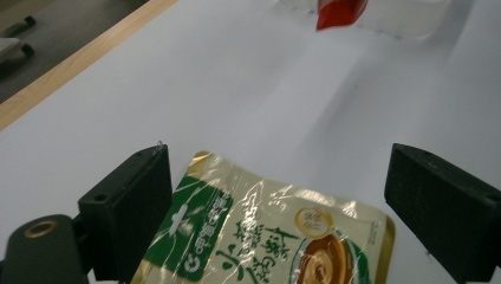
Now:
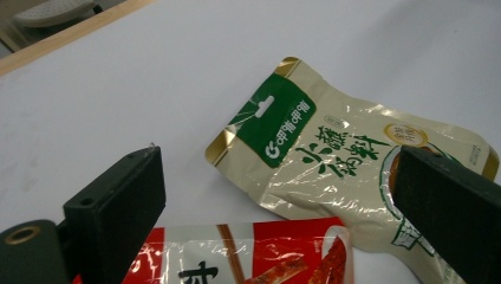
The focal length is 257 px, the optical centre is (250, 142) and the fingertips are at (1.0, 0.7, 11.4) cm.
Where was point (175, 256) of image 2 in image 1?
out of view
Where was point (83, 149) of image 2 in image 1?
out of view
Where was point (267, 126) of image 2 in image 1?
[183, 238]
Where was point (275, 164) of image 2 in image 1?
[197, 278]
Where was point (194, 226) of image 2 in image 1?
out of view
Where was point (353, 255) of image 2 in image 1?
out of view
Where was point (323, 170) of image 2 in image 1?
[241, 276]
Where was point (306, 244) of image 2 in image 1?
out of view
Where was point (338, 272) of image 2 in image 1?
out of view
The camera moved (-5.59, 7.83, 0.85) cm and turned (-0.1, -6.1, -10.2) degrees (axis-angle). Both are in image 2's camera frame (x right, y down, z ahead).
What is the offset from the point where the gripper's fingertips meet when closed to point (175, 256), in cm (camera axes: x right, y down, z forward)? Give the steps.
In image 1: out of view, so can't triangulate
Depth ≈ 15.7 cm
Right of the camera = (x - centre x) × depth / focal length = (175 - 250) × 15.7 / 257 = -4.6 cm
Down from the camera = (y - centre y) × depth / focal length = (256 - 142) × 15.7 / 257 = 7.0 cm
From the fingertips = (right, down, depth) - fingertips = (-4.6, 7.0, 15.7) - (1.0, 0.7, 11.4) = (-5.6, 6.3, 4.3) cm
Would the fingertips close on that exact spot? no
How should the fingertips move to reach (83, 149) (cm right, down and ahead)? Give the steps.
In image 1: out of view, so can't triangulate
Depth ≈ 22.7 cm
Right of the camera ≈ -14.9 cm
Down from the camera ≈ 0.7 cm
From the fingertips = (right, down, depth) - fingertips = (-14.9, 0.7, 22.7) - (1.0, 0.7, 11.4) = (-15.9, 0.0, 11.3) cm
Would the fingertips close on that exact spot? no
